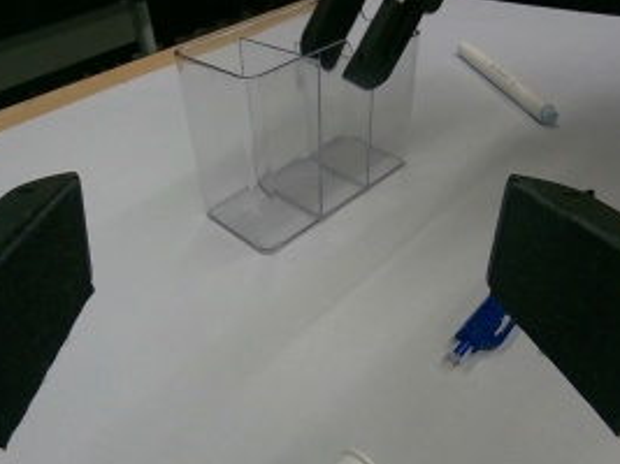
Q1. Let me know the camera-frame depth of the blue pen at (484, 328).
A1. 225 millimetres

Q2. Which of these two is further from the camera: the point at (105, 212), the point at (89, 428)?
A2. the point at (105, 212)

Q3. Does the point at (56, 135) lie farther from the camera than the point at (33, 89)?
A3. no

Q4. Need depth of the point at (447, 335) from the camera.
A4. 233 millimetres

